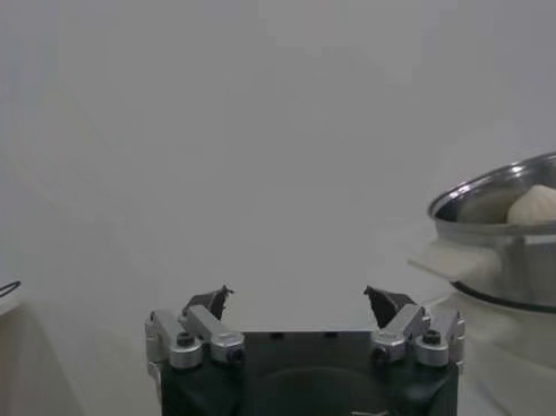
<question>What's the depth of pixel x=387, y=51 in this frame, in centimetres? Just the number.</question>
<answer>64.0</answer>
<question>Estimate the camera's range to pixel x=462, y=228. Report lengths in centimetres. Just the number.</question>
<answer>33.5</answer>
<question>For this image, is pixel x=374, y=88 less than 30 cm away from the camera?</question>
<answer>no</answer>
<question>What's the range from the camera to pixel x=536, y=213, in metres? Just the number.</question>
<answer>0.421</answer>
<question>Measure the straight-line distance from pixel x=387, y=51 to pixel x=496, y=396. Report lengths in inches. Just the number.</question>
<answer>20.9</answer>
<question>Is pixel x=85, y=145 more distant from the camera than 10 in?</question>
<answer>yes</answer>
